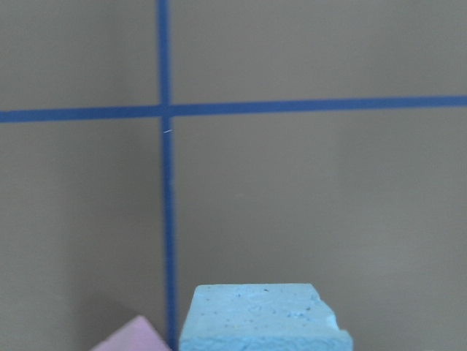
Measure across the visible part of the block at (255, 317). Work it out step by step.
True size ≈ 5.4 cm
Edges: (187, 317), (335, 317)
Size in the image = 335 - 187 = 148 px
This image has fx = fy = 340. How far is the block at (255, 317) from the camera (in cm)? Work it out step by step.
Distance from the camera = focal length * true size / size in the image = 340 * 5.4 / 148 = 12.4 cm
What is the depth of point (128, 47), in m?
0.296
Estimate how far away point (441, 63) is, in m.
0.318
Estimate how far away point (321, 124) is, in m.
0.316
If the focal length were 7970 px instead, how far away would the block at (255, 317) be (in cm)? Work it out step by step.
Distance from the camera = focal length * true size / size in the image = 7970 * 5.4 / 148 = 290.8 cm
